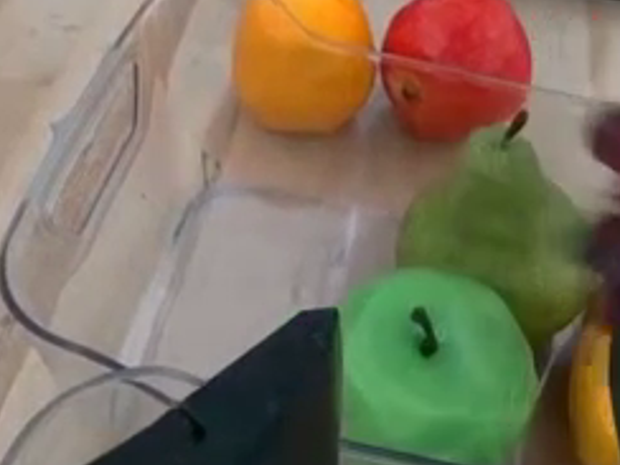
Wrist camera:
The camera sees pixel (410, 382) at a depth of 24.6 centimetres.
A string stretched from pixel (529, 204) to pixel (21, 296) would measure 20.2 centimetres.
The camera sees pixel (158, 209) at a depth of 37.4 centimetres.
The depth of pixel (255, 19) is 37.2 centimetres.
